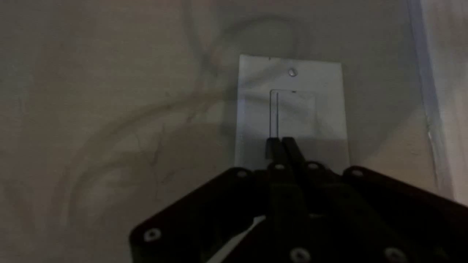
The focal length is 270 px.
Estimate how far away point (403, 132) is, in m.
0.203
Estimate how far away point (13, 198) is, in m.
0.166
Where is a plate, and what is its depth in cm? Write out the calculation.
Position in the image: (252, 110)
Opposite edges: (236, 111), (345, 114)
Apparent size = sqrt((345 - 236)^2 + (114 - 111)^2) = 109 px
Physical size: about 8.1 cm
Depth = focal length * physical size / apparent size = 270 * 8.1 / 109 = 20.1 cm
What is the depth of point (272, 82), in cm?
20.2
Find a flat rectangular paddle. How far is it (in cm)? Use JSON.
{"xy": [298, 113], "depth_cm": 19.7}
